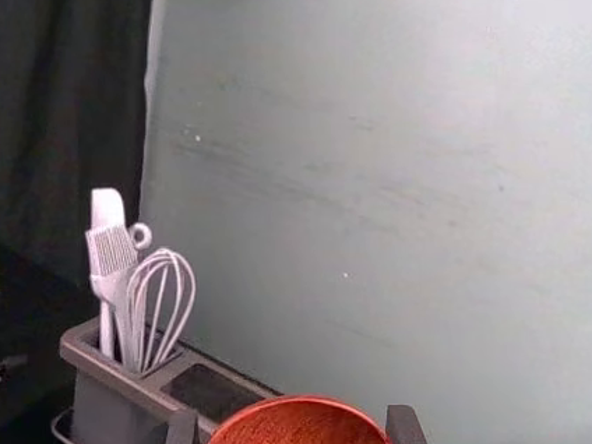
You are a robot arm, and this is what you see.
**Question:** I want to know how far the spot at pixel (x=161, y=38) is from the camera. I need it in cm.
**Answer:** 95 cm

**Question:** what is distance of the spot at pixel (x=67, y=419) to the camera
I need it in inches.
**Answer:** 17 in

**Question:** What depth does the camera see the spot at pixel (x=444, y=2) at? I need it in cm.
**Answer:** 75 cm

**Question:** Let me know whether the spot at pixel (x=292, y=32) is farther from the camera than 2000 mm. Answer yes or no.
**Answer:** no

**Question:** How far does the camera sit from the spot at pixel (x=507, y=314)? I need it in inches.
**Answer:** 32 in

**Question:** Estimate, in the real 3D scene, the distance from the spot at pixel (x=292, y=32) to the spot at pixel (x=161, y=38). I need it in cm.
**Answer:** 25 cm

